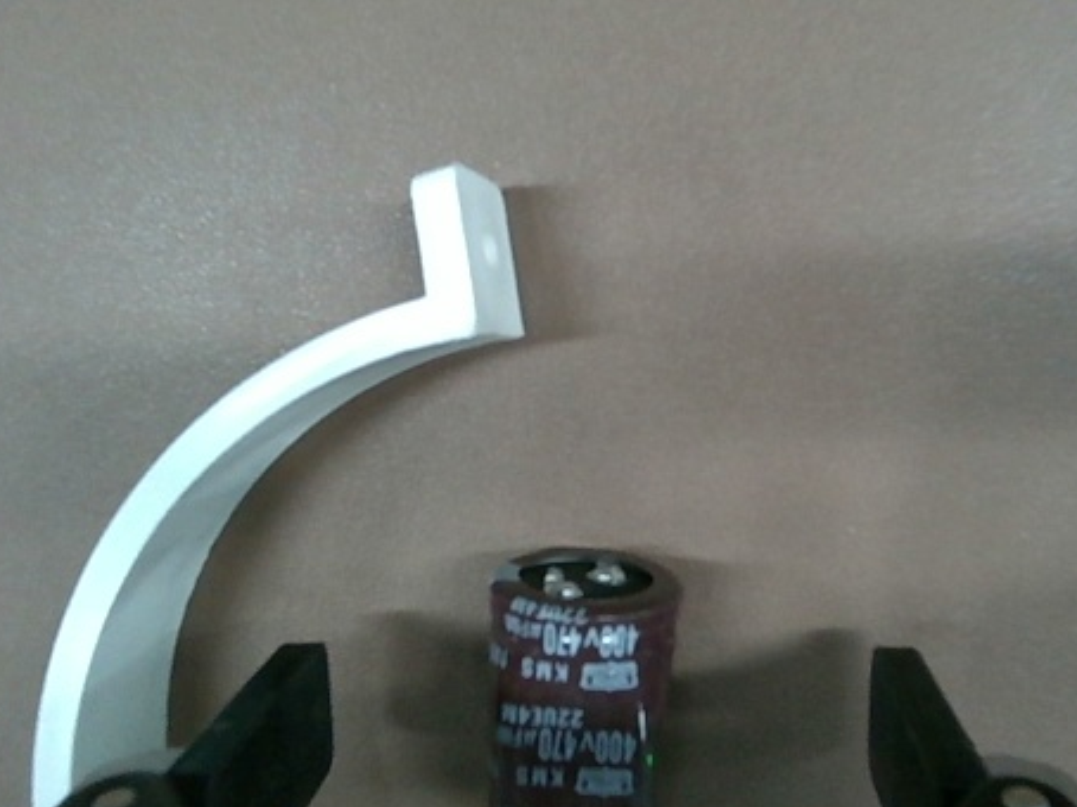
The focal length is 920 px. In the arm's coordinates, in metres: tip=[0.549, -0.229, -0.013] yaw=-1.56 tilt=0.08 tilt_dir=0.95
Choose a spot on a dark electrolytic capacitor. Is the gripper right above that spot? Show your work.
Dark electrolytic capacitor: at (584, 618)
Going straight down, the gripper lands at: (599, 697)
Gap right in the picture ~ 0.003 m
Gap up in the picture ~ 0.026 m
Picture right, in the arm's axes = (cos(yaw), sin(yaw)) = (cos(-1.56), sin(-1.56)) = (0.011, -1.000)
Picture up, in the arm's axes = (-sin(yaw), cos(yaw)) = (1.000, 0.011)
Move = gap right * picture right + gap up * picture up = 0.003 * (0.011, -1.000) + 0.026 * (1.000, 0.011) = (0.026, -0.003) m
New position = tip + move = (0.549, -0.229) + (0.026, -0.003) = (0.575, -0.232) m
Distance to move = sqrt(0.026**2 + (-0.003)**2) = 0.026 m
Lined up (within 0.02 m)? 0.026 >= 0.02, so no
